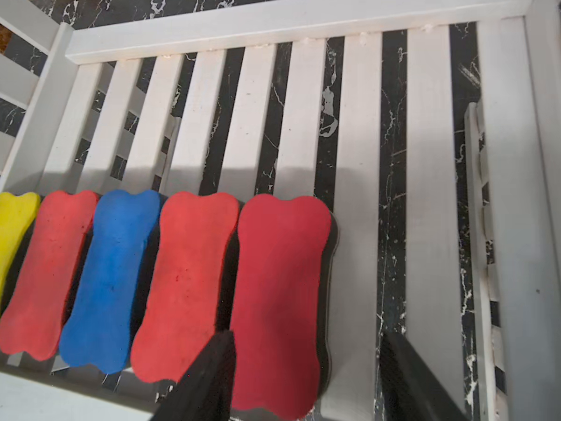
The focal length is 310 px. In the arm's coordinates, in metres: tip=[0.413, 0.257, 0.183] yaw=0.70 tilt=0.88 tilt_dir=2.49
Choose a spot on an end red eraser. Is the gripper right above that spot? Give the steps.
End red eraser: pixel (280, 297)
Where the gripper would land: (320, 343)
Gap right in the picture ≈ -0.015 m
Gap up in the picture ≈ 0.014 m
Picture right, in the arm's axes = (cos(yaw), sin(yaw)) = (cos(0.70), sin(0.70)) = (0.765, 0.644)
Picture up, in the arm's axes = (-sin(yaw), cos(yaw)) = (-0.644, 0.765)
Move = gap right × picture right + gap up × picture up = -0.015 × (0.765, 0.644) + 0.014 × (-0.644, 0.765) = (-0.020, 0.001) m
Target = tip + move = (0.413, 0.257) + (-0.020, 0.001) = (0.393, 0.258) m
Distance to move = √((-0.020)² + 0.001²) = 0.02002 m
Lined up (within 0.02 m)? 0.02002 ≥ 0.02, so no
